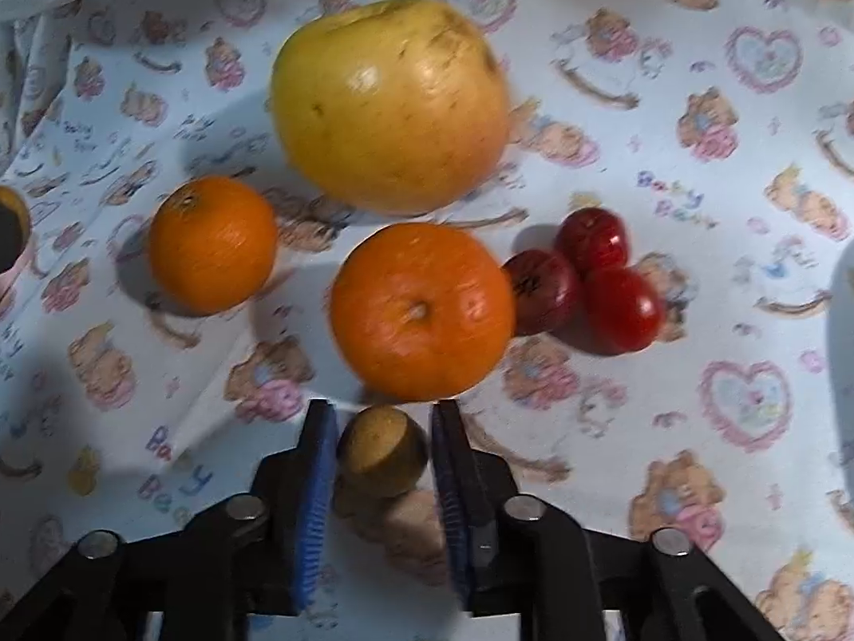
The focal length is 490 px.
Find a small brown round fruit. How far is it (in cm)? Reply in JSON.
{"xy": [543, 280], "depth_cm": 13.7}
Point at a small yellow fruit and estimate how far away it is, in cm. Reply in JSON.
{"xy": [384, 446], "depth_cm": 11.5}
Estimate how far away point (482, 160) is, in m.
0.16
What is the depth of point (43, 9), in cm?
17.7
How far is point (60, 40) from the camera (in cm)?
29.7
